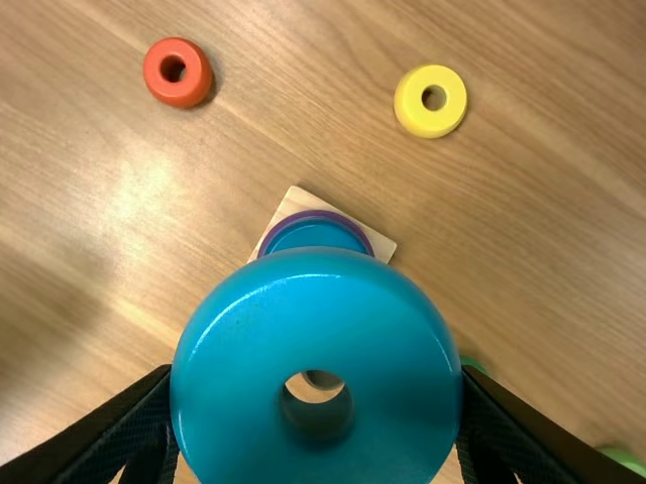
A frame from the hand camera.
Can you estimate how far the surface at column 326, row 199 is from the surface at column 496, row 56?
about 6.1 inches
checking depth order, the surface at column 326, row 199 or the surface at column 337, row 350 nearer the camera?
the surface at column 337, row 350
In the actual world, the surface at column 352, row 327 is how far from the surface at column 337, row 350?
about 0.2 inches
